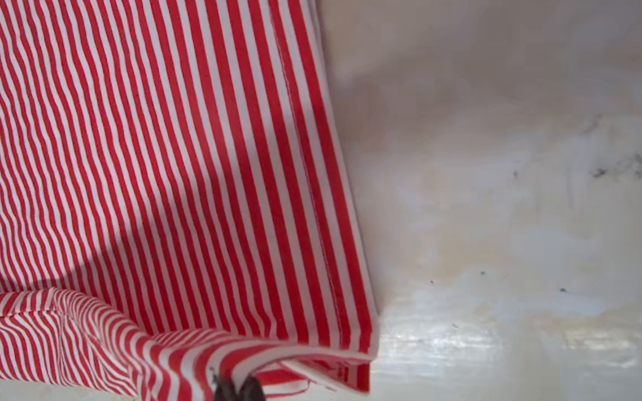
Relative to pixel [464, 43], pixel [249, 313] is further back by 41 millimetres.
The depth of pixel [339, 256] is 174 millimetres.
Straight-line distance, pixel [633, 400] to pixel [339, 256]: 108 millimetres.
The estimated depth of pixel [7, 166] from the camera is 213 millimetres.
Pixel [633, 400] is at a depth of 162 millimetres.
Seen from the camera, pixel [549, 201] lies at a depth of 154 millimetres.
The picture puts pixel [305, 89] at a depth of 161 millimetres.
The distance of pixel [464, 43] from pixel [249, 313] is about 143 millimetres.
